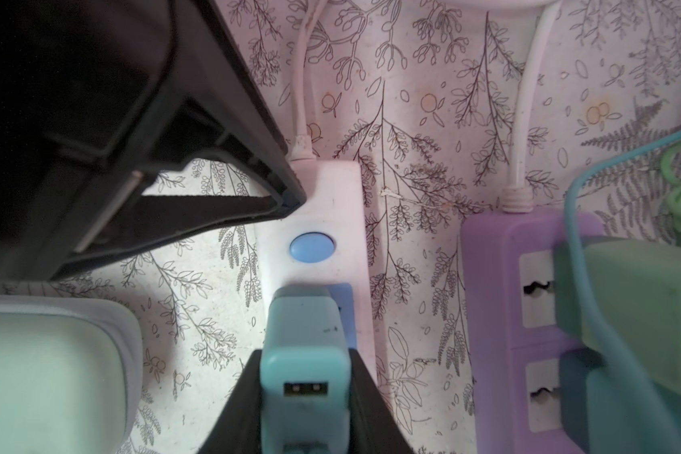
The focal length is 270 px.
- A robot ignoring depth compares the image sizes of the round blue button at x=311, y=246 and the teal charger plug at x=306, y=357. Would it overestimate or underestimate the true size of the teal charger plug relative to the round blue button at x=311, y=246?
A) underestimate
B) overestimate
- B)
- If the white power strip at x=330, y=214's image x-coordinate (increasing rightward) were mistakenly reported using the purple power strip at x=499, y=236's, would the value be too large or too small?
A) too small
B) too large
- B)
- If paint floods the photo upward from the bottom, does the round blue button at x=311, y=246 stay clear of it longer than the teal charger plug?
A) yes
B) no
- A)
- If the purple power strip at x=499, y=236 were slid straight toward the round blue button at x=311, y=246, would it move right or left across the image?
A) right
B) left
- B)
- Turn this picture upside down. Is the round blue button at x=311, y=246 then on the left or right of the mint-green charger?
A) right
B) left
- B)
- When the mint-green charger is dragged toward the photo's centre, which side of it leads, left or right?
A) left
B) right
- B)
